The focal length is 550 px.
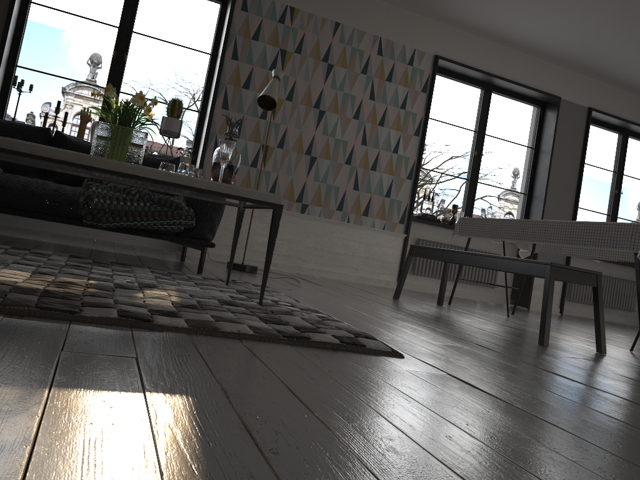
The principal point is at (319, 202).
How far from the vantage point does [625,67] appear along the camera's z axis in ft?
21.2

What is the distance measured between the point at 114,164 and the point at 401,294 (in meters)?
3.52

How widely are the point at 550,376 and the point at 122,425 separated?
1.70 meters

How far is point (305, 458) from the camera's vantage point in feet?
2.78

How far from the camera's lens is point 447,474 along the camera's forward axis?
89 centimetres

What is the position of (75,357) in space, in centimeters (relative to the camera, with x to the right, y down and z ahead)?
(-52, 33, 117)

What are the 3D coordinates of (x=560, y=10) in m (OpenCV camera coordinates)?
(2.36, -1.88, 5.42)

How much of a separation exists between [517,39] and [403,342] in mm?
5066

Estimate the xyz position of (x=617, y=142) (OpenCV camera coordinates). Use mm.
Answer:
(4039, -805, 7499)

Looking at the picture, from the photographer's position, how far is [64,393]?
94cm

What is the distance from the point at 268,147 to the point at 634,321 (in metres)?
5.73

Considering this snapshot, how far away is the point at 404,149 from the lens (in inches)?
237

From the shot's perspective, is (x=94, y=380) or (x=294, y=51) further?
(x=294, y=51)

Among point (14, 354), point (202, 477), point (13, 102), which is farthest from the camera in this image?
point (13, 102)

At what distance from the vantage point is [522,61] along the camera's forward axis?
6.61 m

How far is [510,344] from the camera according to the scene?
9.21 feet

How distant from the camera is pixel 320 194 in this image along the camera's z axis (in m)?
5.66

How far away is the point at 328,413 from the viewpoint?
1.09 meters

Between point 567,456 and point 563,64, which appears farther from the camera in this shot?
point 563,64

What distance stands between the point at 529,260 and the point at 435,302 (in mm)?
1841

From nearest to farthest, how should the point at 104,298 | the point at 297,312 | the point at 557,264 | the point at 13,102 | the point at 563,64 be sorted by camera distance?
1. the point at 104,298
2. the point at 297,312
3. the point at 557,264
4. the point at 563,64
5. the point at 13,102

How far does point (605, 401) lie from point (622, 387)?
0.42 metres
